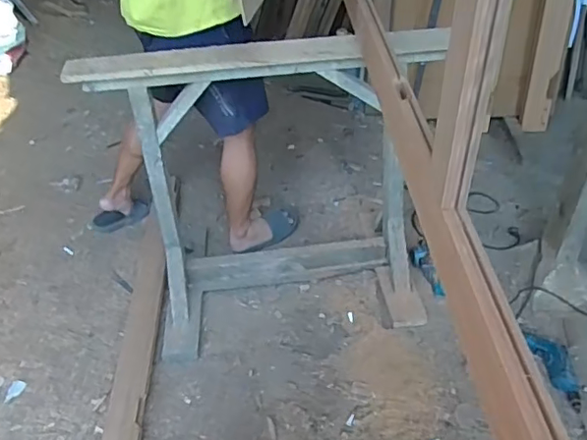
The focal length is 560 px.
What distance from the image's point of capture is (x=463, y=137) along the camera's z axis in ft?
2.41

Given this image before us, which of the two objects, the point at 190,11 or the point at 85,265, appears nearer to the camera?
the point at 190,11

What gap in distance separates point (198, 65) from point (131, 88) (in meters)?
0.20

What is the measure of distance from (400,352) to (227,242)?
0.85m

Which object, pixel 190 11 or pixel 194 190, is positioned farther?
pixel 194 190

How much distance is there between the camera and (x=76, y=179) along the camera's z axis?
2.56m

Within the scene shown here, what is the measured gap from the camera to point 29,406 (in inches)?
66.29

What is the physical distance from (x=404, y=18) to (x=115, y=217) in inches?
66.11

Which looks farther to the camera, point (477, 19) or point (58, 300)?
point (58, 300)

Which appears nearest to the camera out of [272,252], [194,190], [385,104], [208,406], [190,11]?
[385,104]

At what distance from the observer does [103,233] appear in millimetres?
2257

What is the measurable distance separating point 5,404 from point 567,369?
1717 mm

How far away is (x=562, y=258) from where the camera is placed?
1.98 meters

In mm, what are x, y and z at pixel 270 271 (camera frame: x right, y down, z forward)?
(-81, 185, 2013)

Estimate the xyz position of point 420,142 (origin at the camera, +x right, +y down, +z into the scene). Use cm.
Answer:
(22.2, -13.5, 98.5)

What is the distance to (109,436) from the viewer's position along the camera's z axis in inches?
60.55

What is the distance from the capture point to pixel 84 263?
2.15 m

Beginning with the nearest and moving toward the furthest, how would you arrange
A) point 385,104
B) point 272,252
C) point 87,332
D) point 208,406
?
point 385,104 < point 208,406 < point 87,332 < point 272,252

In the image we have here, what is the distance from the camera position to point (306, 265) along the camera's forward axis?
79.20 inches

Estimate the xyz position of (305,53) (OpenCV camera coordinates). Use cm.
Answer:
(3.2, -45.1, 152.3)

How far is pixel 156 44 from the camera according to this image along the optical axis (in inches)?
65.00

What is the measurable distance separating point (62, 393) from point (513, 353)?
58.97 inches

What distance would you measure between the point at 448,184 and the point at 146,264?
152.0cm
